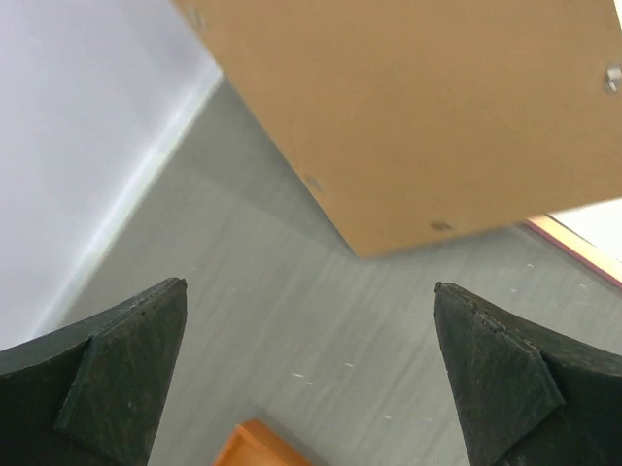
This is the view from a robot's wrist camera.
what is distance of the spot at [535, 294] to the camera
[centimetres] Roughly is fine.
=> 47 cm
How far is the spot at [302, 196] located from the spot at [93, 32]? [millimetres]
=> 330 mm
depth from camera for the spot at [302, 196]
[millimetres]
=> 585 mm
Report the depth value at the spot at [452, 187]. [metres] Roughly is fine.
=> 0.41 m
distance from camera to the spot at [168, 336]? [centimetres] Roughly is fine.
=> 13 cm
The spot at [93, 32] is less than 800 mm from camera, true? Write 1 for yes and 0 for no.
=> 1
